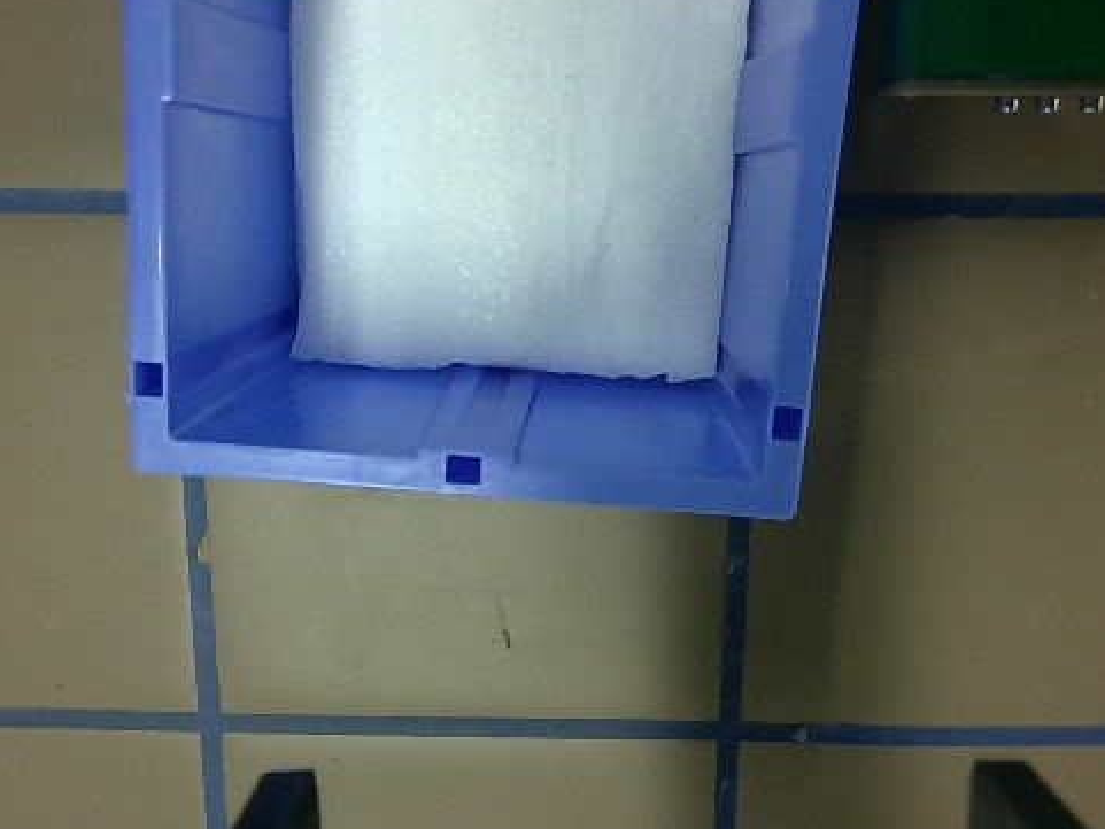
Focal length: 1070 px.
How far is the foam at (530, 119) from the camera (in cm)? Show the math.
True span ≈ 15.9 cm
Edges: (297, 119), (733, 119)
Apparent span = 733 - 297 = 436 px
Distance from the camera = focal length × true span / apparent span = 1070 × 15.9 / 436 = 39.0 cm
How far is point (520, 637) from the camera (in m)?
0.48
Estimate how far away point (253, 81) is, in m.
0.36
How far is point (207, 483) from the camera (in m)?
0.47
